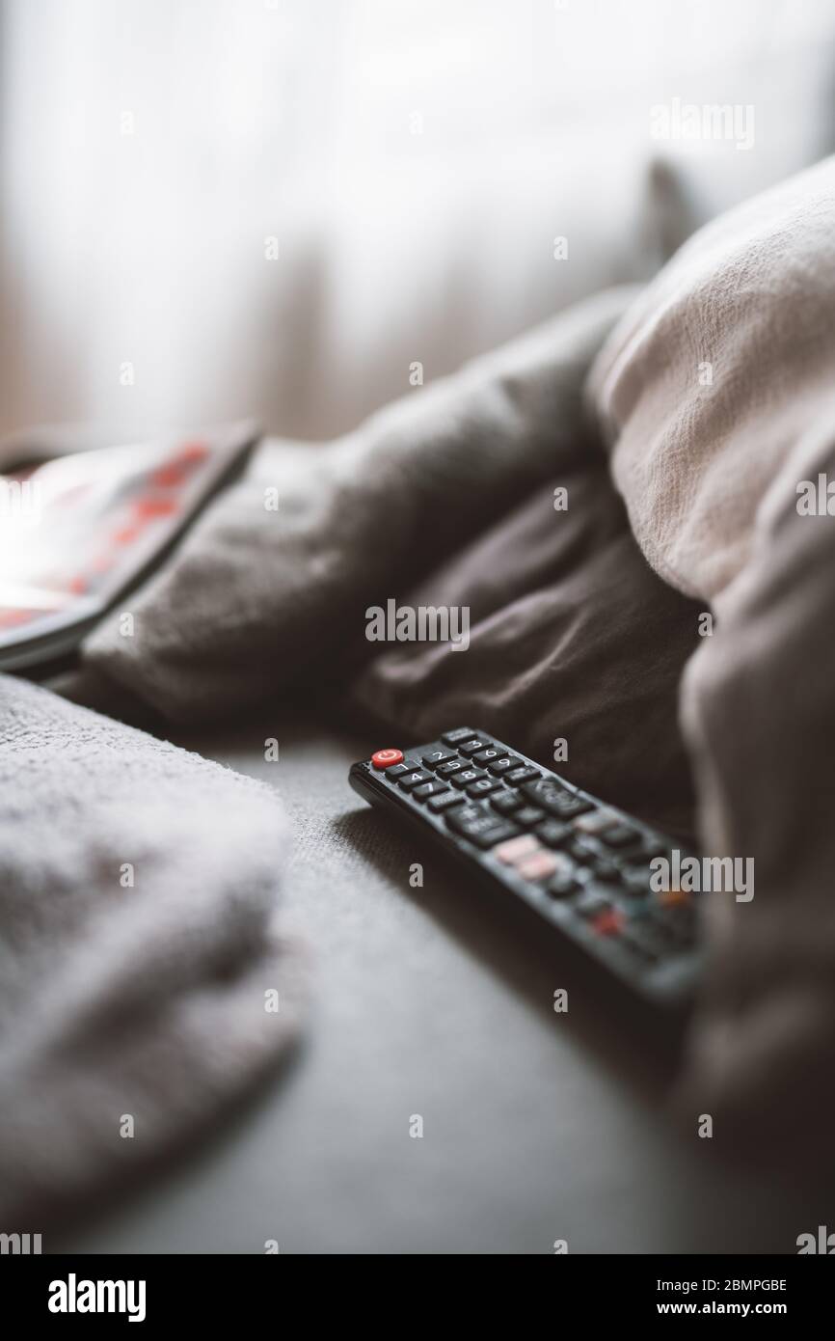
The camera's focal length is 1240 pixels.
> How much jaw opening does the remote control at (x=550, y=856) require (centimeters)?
around 4.3 centimetres
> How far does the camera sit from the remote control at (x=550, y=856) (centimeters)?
around 42.7 centimetres
